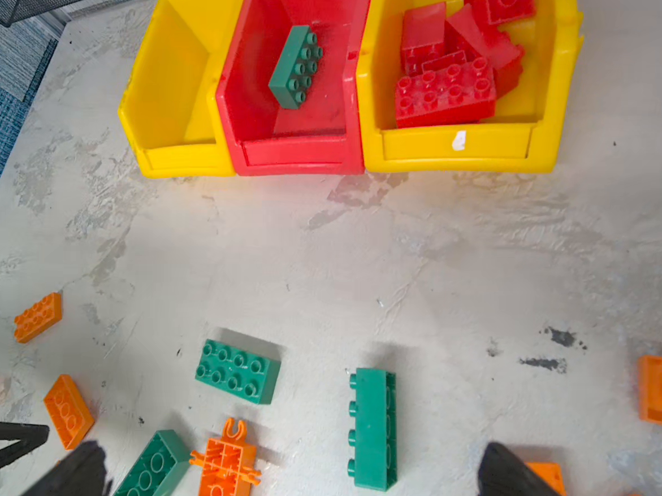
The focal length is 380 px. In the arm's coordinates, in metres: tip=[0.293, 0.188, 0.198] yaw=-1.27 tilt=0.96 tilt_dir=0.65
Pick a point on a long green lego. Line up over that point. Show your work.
Long green lego: pixel (371, 436)
Spot straight below the gripper: (412, 448)
Offset right in the image ≈ -0.018 m
Offset up in the image ≈ 0.007 m
Image right, in the arm's axes = (cos(yaw), sin(yaw)) = (cos(-1.27), sin(-1.27)) = (0.296, -0.955)
Image up, in the arm's axes = (-sin(yaw), cos(yaw)) = (0.955, 0.296)
Move = offset right × image right + offset up × image up = -0.018 × (0.296, -0.955) + 0.007 × (0.955, 0.296) = (0.001, 0.019) m
Goal = tip + move = (0.293, 0.188) + (0.001, 0.019) = (0.294, 0.207) m
Length of the move = √(0.001² + 0.019²) = 0.019 m
Lined up before moving (within 0.02 m)? 0.019 < 0.02, so yes
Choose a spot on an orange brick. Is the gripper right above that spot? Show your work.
Orange brick: pixel (66, 406)
Spot straight below the gripper: (412, 448)
Offset right in the image ≈ -0.327 m
Offset up in the image ≈ 0.034 m
Image right, in the arm's axes = (cos(yaw), sin(yaw)) = (cos(-1.27), sin(-1.27)) = (0.296, -0.955)
Image up, in the arm's axes = (-sin(yaw), cos(yaw)) = (0.955, 0.296)
Move = offset right × image right + offset up × image up = -0.327 × (0.296, -0.955) + 0.034 × (0.955, 0.296) = (-0.064, 0.322) m
Goal = tip + move = (0.293, 0.188) + (-0.064, 0.322) = (0.229, 0.510) m
Length of the move = √((-0.064)² + 0.322²) = 0.328 m
Lined up (within 0.02 m)? 0.328 ≥ 0.02, so no
